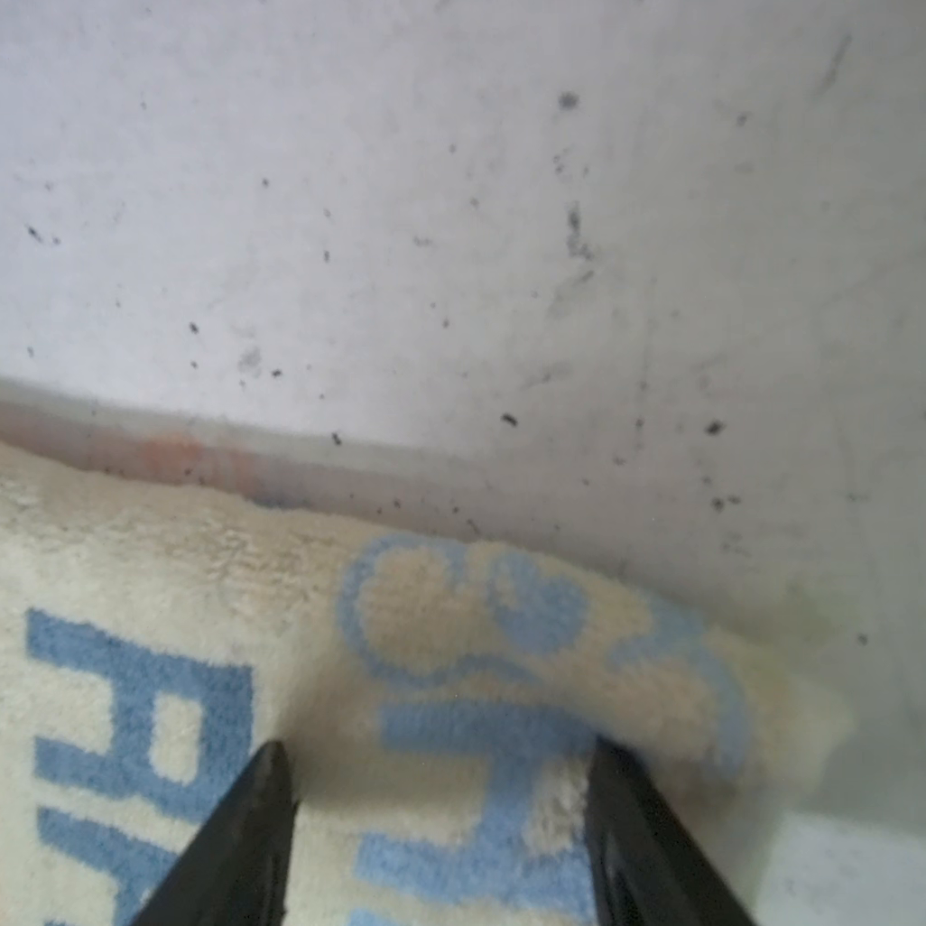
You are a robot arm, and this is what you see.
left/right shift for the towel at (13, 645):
left: 7 cm
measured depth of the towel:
11 cm
